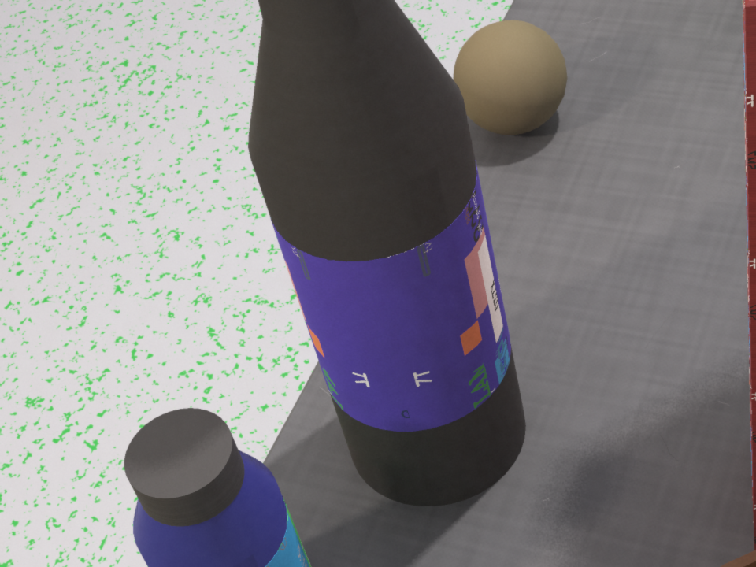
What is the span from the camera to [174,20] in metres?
1.809

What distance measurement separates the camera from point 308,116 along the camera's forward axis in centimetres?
37.5

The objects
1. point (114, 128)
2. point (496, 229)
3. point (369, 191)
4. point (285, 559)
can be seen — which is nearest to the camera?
point (369, 191)

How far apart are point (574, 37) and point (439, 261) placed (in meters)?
0.256

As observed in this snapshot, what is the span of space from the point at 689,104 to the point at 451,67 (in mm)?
1069

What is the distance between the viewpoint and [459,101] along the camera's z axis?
39.7cm

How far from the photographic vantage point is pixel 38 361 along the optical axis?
145.2 centimetres

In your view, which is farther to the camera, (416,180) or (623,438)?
(623,438)

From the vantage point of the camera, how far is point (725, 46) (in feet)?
2.000

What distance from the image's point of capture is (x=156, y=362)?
1.421m

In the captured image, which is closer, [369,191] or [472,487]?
[369,191]

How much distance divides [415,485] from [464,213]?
0.108 m

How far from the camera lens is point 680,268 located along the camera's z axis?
531mm

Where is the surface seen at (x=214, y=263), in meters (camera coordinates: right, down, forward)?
(-0.165, -0.020, 1.501)

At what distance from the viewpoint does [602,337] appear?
1.693ft

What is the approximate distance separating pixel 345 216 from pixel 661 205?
0.202 meters

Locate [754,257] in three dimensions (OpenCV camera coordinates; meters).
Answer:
(0.090, -0.006, 0.354)
